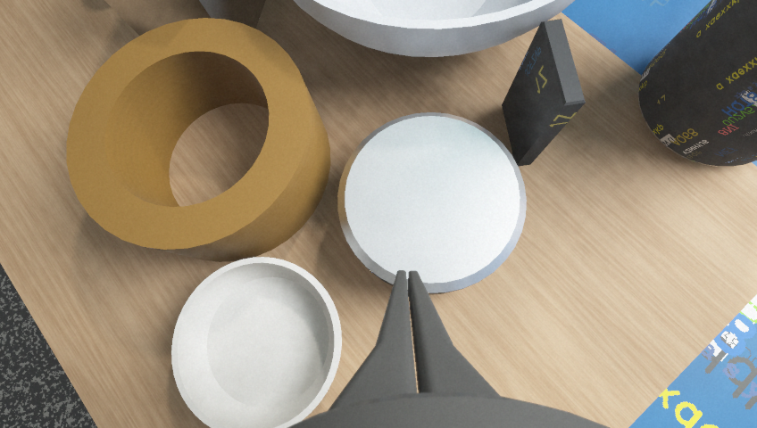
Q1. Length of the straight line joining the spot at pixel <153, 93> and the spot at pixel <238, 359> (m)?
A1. 0.140

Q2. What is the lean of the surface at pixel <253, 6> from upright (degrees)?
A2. 0

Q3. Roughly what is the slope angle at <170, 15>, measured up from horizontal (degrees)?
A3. 90

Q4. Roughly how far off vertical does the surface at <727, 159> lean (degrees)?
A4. 0

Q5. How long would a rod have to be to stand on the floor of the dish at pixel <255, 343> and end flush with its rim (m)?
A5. 0.016

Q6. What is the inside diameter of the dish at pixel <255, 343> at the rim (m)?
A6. 0.073

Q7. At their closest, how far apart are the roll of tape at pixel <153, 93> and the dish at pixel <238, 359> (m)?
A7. 0.004

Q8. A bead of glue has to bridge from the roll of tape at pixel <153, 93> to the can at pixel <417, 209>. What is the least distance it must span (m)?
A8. 0.015

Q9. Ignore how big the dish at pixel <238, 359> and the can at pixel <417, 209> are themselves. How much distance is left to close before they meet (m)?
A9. 0.021

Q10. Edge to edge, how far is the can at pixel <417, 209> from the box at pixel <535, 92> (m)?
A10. 0.011

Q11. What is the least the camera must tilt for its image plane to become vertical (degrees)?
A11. 76

